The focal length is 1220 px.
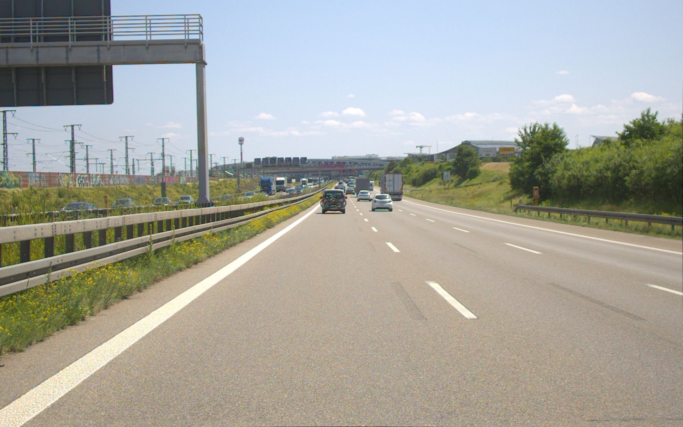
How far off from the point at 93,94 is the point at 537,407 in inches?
1656

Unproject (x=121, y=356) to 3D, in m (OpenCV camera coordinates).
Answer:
(-2.07, 1.39, 11.61)

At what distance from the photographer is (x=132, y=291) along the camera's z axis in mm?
17533

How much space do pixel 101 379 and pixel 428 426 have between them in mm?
3204

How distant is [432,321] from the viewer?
15.1 m

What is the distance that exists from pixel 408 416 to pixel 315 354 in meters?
3.39

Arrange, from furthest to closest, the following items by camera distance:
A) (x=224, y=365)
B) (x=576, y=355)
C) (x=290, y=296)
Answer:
1. (x=290, y=296)
2. (x=576, y=355)
3. (x=224, y=365)

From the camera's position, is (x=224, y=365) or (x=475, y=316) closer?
(x=224, y=365)

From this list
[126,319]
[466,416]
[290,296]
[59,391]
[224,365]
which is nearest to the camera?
[466,416]

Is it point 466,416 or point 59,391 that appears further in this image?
point 59,391

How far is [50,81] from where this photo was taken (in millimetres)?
48918

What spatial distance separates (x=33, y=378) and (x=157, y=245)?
13.3m

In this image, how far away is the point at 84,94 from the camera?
49023 millimetres

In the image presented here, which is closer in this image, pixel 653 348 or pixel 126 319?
pixel 653 348

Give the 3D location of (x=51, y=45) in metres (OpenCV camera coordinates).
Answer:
(-11.22, -6.35, 47.57)

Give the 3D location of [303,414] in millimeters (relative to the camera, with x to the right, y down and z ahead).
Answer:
(-249, 1436, 8608)

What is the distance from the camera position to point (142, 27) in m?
48.4

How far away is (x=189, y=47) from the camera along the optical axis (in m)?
47.6

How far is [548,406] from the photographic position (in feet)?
29.8

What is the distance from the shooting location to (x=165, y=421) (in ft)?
27.3

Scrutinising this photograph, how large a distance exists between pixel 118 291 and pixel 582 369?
738cm

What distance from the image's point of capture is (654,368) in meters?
11.0

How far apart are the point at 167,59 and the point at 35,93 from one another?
19.0 feet
